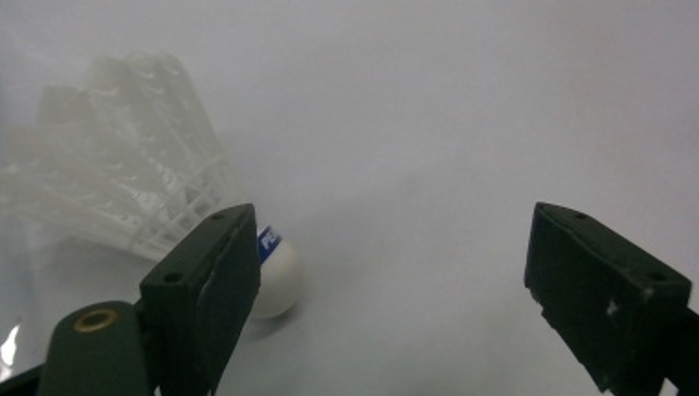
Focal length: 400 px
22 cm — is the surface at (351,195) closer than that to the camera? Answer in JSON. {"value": true}
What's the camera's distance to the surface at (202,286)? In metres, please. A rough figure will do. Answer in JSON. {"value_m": 0.07}
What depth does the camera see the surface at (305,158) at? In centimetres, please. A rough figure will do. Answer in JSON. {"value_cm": 16}
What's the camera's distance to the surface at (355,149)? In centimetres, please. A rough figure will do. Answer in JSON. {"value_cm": 17}
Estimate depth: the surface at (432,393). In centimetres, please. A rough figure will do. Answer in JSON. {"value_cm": 13}
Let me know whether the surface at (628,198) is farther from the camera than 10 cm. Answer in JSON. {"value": true}
